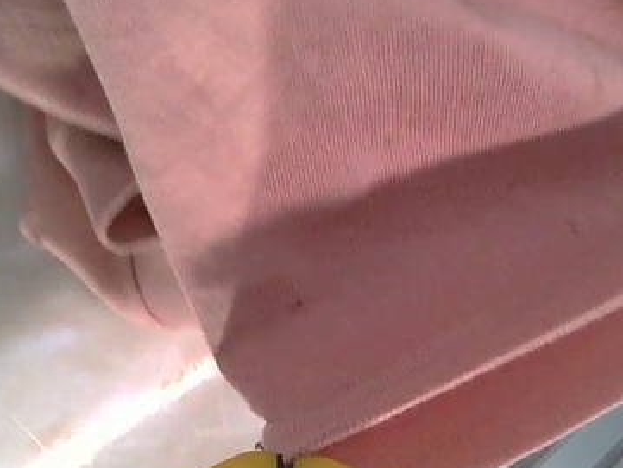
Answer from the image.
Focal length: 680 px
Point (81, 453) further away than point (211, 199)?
yes

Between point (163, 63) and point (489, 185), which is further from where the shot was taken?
point (489, 185)

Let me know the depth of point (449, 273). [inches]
4.9 inches

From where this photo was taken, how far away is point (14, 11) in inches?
5.3 inches

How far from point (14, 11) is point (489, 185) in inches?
3.9 inches

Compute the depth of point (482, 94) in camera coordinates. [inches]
4.8 inches

